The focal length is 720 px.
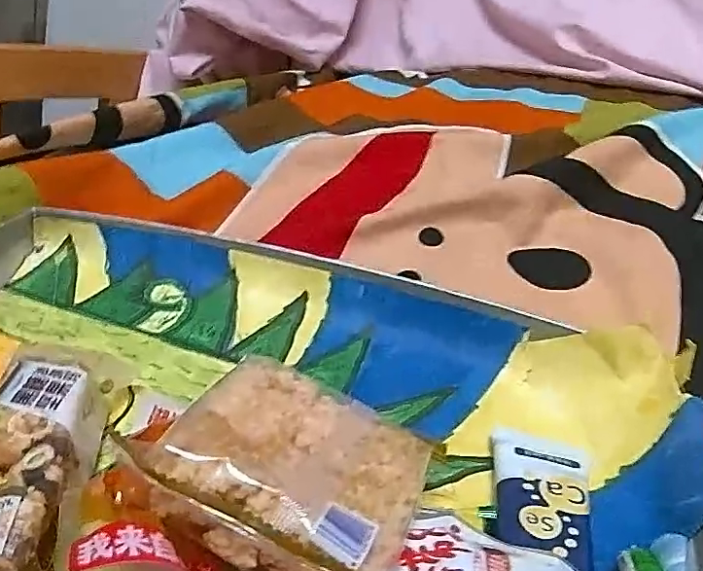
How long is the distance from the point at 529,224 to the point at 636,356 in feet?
0.376

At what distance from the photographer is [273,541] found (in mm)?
166

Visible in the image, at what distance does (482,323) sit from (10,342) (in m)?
0.222

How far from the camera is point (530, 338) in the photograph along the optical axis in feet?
1.113

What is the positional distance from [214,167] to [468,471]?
11.61 inches

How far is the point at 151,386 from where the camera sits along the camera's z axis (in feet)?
0.980

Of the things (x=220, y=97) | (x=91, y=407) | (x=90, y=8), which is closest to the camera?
(x=91, y=407)

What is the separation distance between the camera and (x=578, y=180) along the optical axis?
0.419m

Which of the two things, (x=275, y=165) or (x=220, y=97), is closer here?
(x=275, y=165)

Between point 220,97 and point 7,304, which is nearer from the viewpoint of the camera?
point 7,304

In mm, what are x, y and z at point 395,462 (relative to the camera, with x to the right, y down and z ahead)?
(14, 54, 219)

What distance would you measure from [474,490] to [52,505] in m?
0.155

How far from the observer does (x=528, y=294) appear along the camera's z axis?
14.94 inches

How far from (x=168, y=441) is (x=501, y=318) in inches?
7.87

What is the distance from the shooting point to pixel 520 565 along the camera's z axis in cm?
19.5

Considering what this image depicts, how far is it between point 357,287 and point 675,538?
0.616ft

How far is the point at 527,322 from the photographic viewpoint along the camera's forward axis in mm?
341

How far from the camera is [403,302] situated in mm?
350

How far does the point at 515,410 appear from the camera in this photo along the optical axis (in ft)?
1.037

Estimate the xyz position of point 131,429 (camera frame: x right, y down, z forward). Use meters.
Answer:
(-0.085, 0.054, 0.269)

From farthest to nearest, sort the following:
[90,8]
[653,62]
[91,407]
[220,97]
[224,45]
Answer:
[90,8]
[224,45]
[220,97]
[653,62]
[91,407]

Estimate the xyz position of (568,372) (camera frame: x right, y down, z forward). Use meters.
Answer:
(0.101, 0.036, 0.326)
